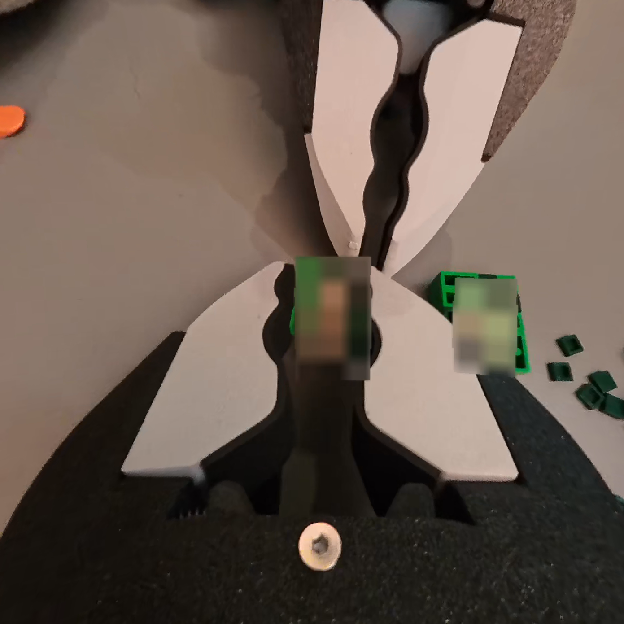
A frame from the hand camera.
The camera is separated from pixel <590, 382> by 15 centimetres.
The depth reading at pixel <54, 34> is 20 centimetres.
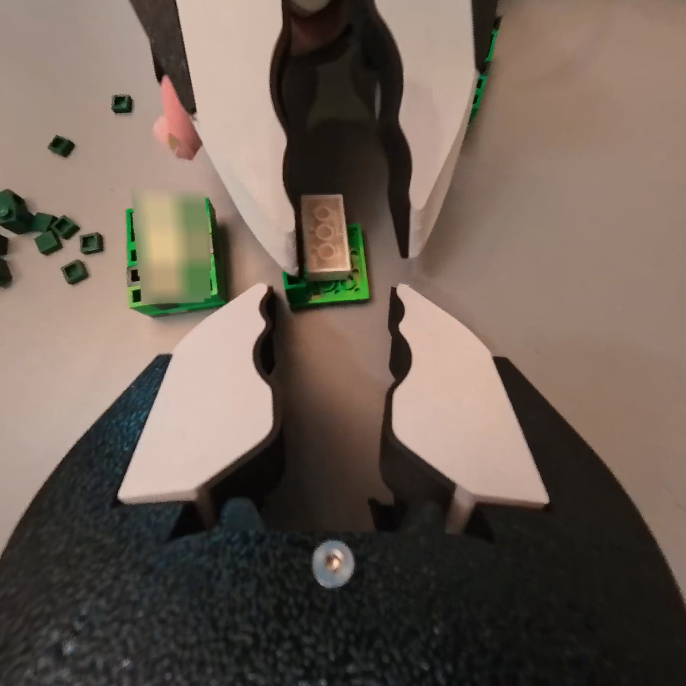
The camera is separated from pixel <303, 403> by 14 centimetres.
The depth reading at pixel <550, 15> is 17 centimetres.
